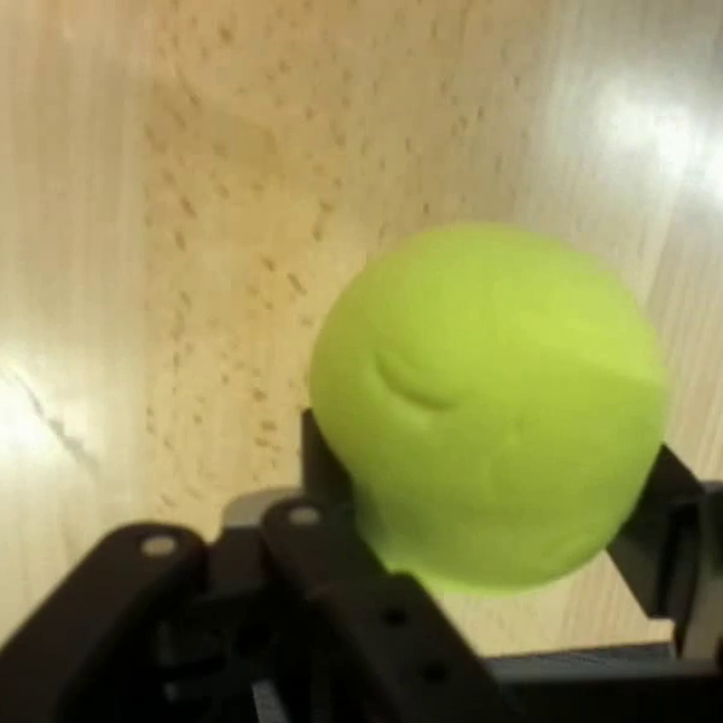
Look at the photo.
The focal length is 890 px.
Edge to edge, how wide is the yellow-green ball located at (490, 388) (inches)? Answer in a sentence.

The physical width of the yellow-green ball located at (490, 388) comes out to 2.0 inches.

